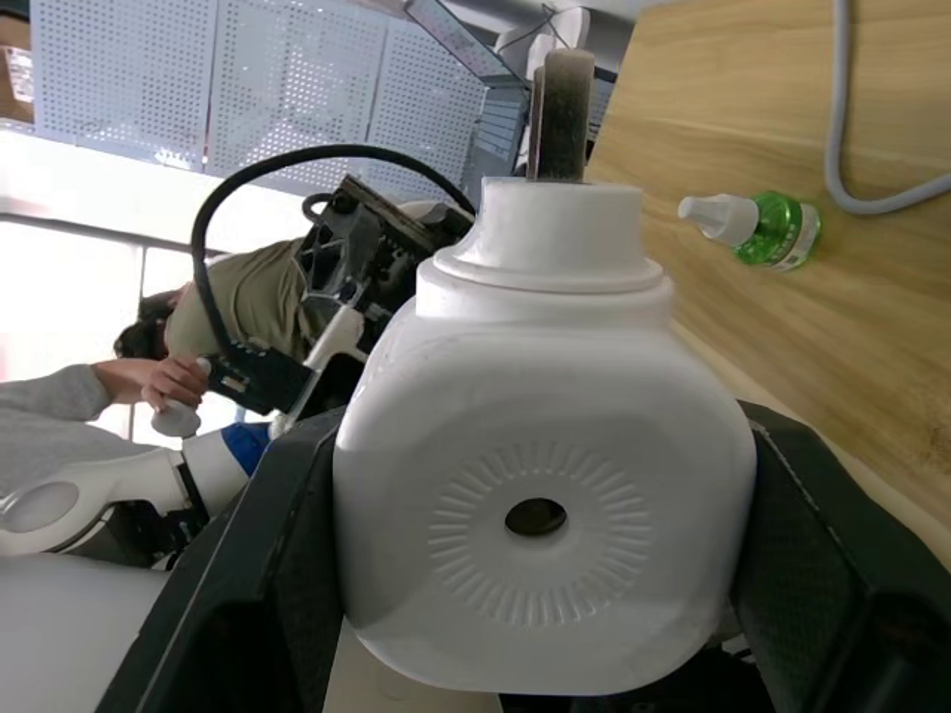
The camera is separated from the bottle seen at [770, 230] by 0.34m.
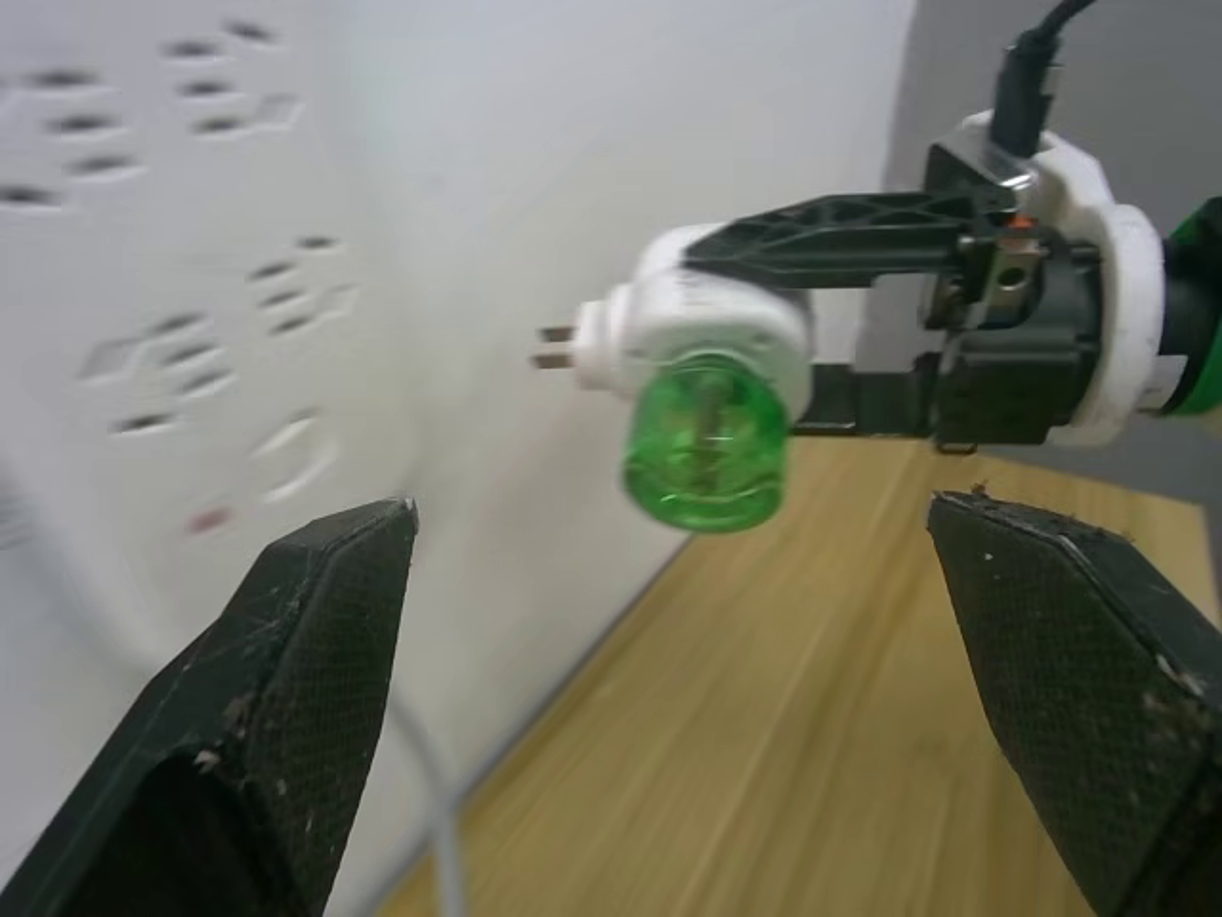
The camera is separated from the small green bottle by 0.18m.
